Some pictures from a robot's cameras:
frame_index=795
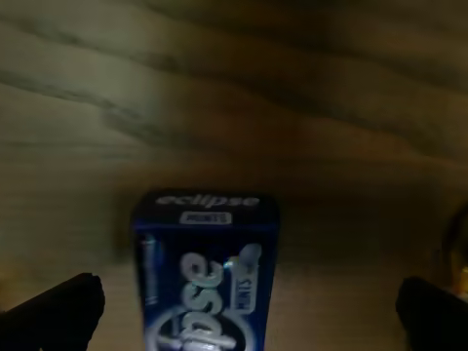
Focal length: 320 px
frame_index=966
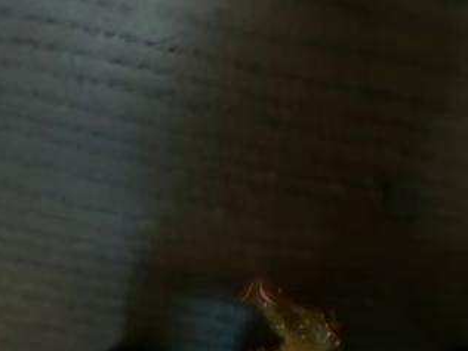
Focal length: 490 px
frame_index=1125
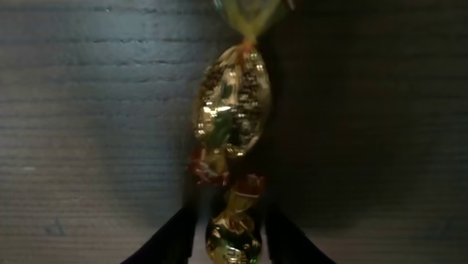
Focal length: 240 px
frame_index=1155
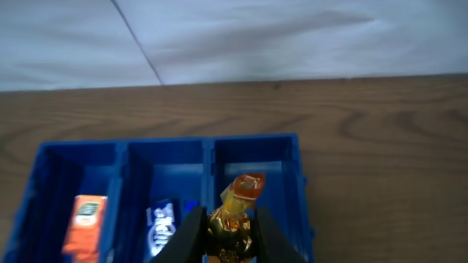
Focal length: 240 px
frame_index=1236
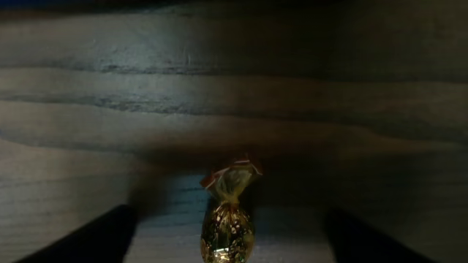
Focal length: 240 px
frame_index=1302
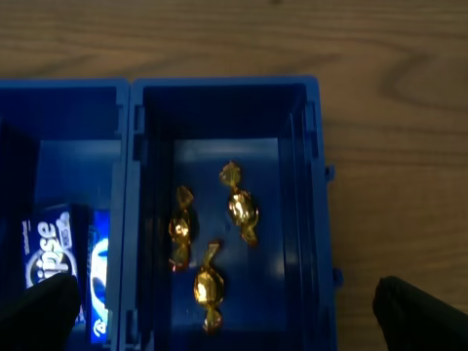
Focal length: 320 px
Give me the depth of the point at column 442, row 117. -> 26.4cm
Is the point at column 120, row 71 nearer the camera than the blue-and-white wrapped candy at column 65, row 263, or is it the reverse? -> the blue-and-white wrapped candy at column 65, row 263
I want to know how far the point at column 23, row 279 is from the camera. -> 20.1cm
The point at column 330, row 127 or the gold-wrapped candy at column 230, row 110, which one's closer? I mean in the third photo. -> the gold-wrapped candy at column 230, row 110
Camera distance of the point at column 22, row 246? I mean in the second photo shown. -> 9.7cm
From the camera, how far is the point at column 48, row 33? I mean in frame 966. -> 8.4cm
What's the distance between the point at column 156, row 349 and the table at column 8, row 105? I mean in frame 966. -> 5.3cm
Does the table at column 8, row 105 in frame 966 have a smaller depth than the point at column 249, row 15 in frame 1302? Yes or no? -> yes
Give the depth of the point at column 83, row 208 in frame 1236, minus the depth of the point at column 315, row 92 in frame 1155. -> -28.4cm
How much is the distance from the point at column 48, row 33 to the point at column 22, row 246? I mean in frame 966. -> 4.0cm
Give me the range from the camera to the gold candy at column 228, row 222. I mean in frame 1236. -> 8.6cm
